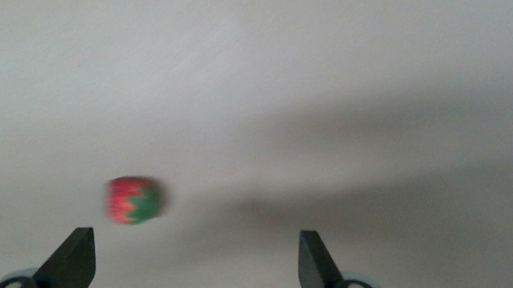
Any idea how wide the blurred strawberry is?
A. 0.03 m
B. 0.07 m
C. 0.02 m
D. 0.04 m
D
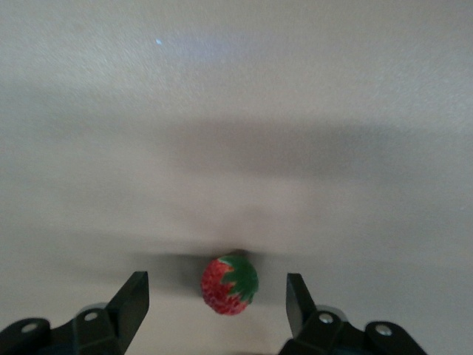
Any idea how wide the strawberry is?
A. 0.02 m
B. 0.03 m
C. 0.07 m
B
